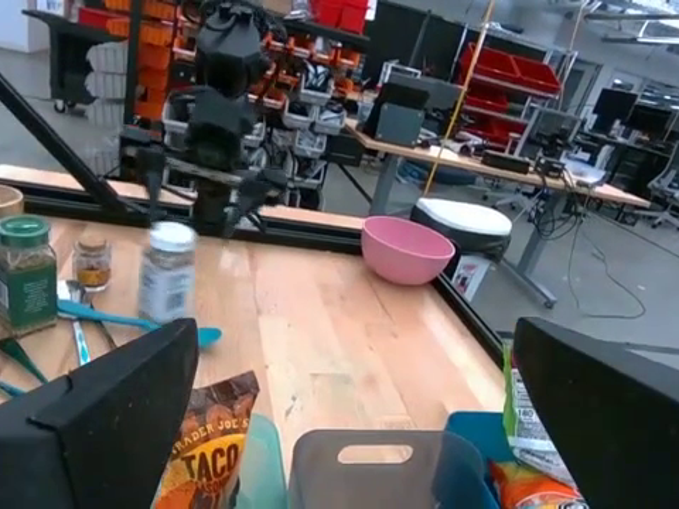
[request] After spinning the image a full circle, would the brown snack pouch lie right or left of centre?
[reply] Left
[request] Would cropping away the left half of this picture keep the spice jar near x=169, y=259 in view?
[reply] No
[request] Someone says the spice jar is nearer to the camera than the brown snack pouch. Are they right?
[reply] No
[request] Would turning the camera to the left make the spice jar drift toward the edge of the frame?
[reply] No
